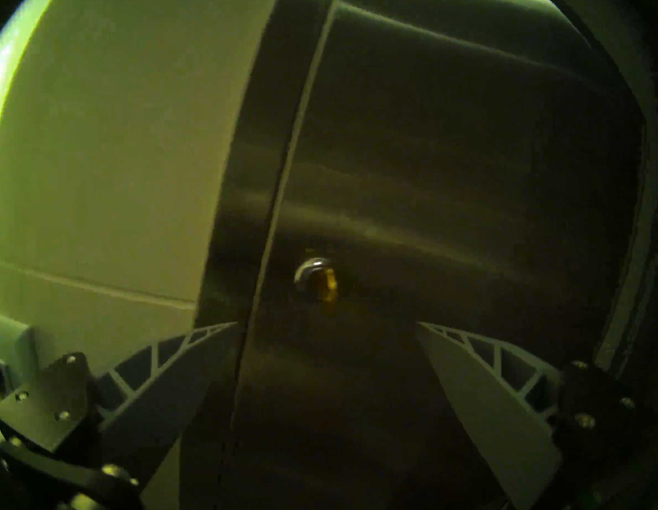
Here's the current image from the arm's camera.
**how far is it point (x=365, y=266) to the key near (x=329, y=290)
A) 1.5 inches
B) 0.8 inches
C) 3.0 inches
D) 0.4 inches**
B)

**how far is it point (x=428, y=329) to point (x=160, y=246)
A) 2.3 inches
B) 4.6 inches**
B)

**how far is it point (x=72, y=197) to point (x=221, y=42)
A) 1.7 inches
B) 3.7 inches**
B)

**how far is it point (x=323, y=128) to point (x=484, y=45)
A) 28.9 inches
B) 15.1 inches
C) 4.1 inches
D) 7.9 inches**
C)

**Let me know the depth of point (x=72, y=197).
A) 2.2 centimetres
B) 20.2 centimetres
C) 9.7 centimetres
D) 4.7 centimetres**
C)

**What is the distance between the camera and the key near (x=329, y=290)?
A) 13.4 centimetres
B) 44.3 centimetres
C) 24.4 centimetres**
A)

